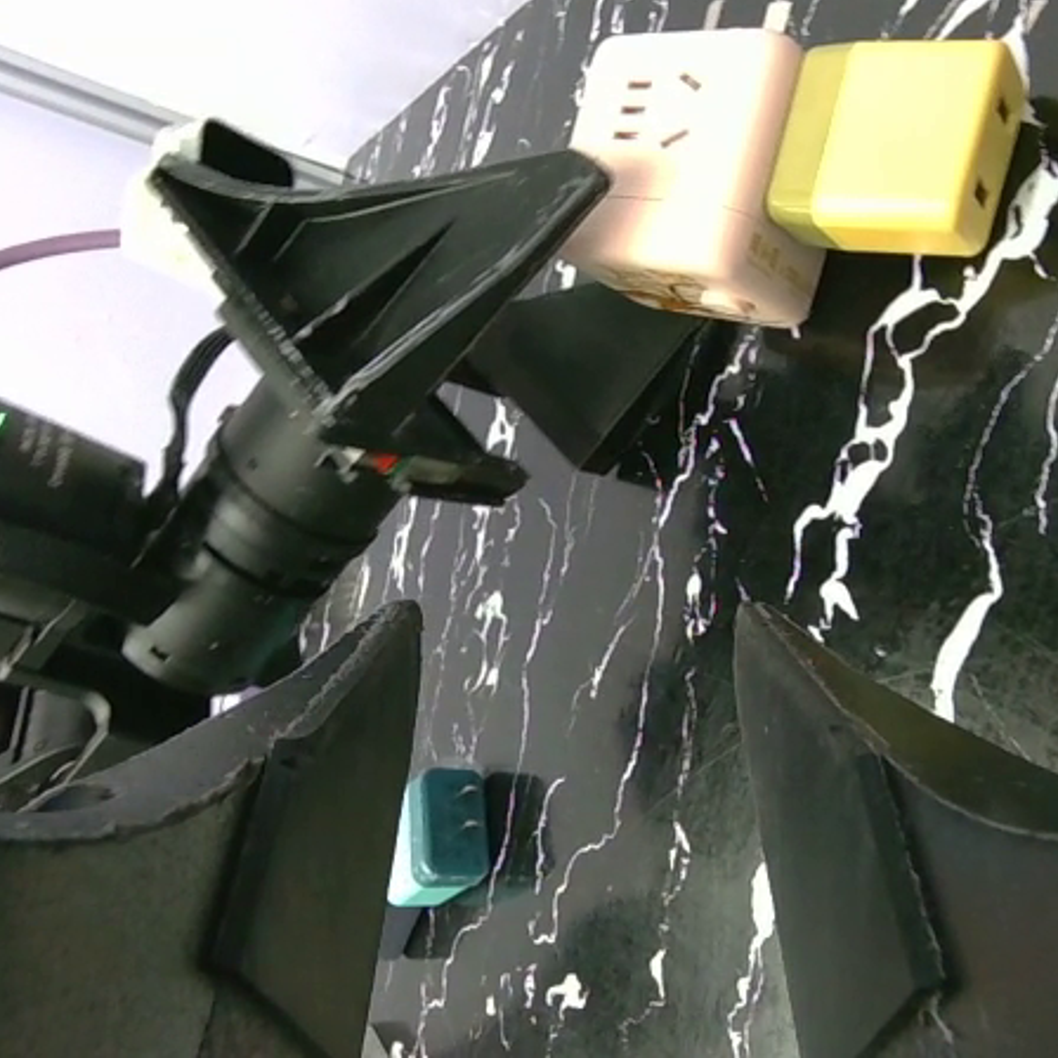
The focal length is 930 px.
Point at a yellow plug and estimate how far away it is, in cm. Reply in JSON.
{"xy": [896, 142], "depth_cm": 19.3}
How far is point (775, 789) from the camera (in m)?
0.117
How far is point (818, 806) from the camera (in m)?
0.095
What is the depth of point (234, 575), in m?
0.276
